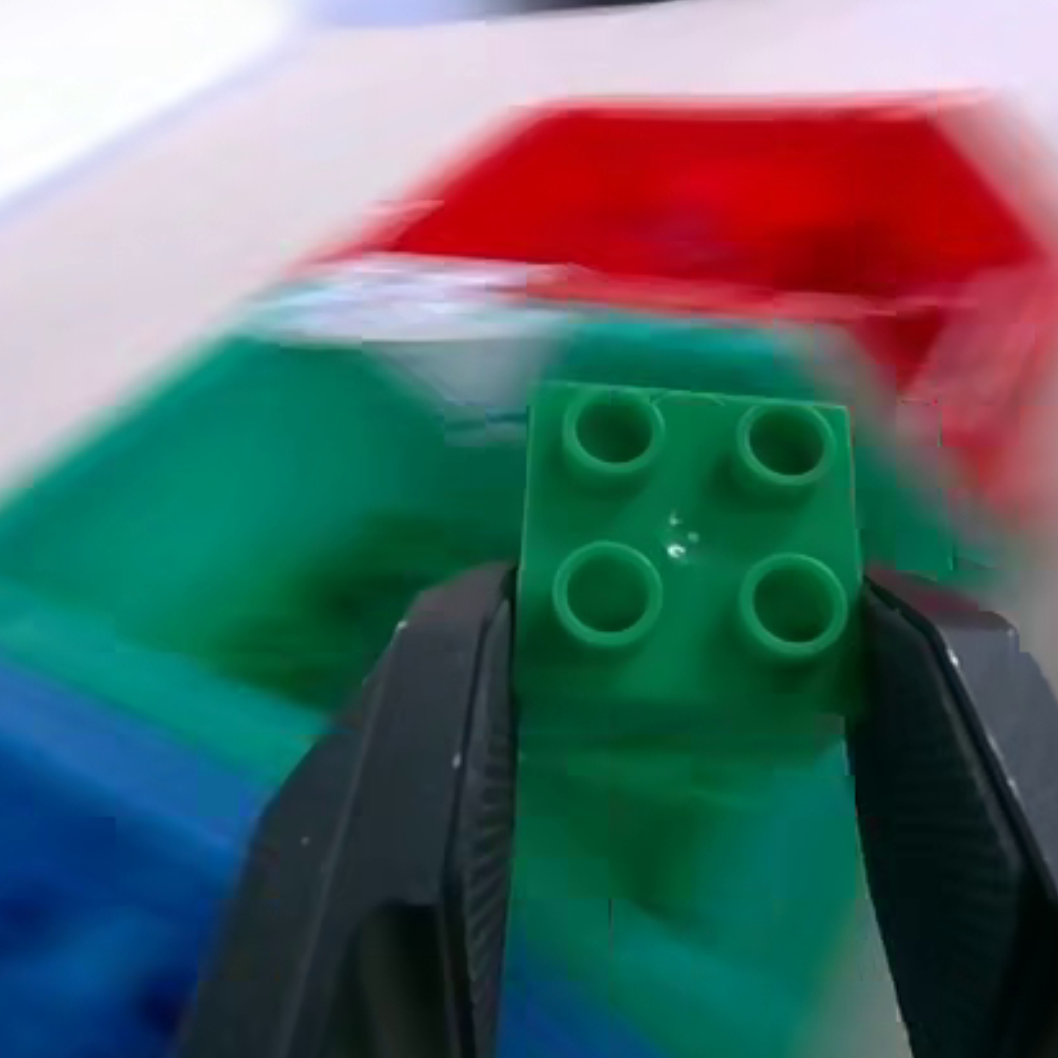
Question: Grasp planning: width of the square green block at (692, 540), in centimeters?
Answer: 3.2 cm

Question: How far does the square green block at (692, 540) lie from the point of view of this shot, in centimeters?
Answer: 9.6 cm

